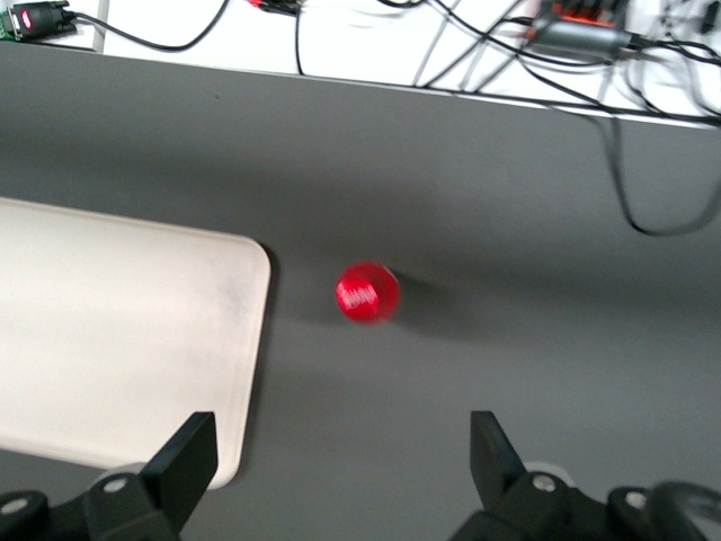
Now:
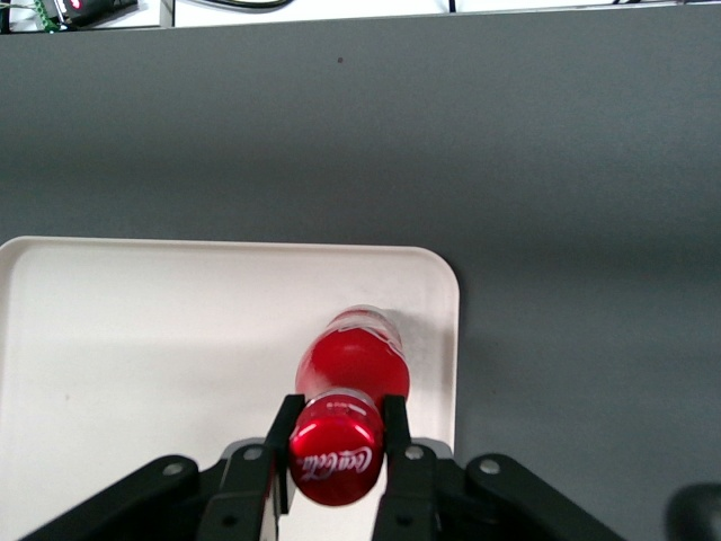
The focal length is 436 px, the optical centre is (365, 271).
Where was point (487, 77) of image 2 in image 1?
[316, 125]
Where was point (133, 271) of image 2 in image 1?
[51, 228]
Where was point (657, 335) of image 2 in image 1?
[400, 319]
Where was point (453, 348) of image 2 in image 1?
[265, 311]
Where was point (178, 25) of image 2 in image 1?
[104, 52]
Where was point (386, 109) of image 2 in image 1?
[244, 138]
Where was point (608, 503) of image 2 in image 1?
[351, 425]
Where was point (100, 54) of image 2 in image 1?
[43, 64]
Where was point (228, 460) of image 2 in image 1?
on the gripper
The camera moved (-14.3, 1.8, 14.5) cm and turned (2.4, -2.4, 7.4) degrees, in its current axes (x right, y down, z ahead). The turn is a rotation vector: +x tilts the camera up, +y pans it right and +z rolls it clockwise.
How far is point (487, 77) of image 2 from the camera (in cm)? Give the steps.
Match in image 1: (316, 125)
Lens distortion: small
Without the rotation = (316, 125) rotated by (-2.4, 2.4, -7.4) degrees = (318, 152)
Disparity in x = 318 - 487 = -169 px
Pixels from centre = 318 - 365 = -47 px
Depth = (focal length * move right - pixels from centre * move ahead) / disparity = (436 * (-14.3) - (-47) * 14.5) / (-169) = (-6234.8 - (-681.5)) / (-169) = -5553.3 / (-169) = 32.9 cm
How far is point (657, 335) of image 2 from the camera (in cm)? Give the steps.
Match in image 1: (400, 319)
Lens distortion: small
Without the rotation = (400, 319) rotated by (-2.4, 2.4, -7.4) degrees = (426, 332)
Disparity in x = 426 - 657 = -231 px
Pixels from centre = 426 - 365 = 61 px
Depth = (focal length * move right - pixels from centre * move ahead) / disparity = (436 * (-14.3) - 61 * 14.5) / (-231) = (-6234.8 - 884.5) / (-231) = -7119.3 / (-231) = 30.8 cm
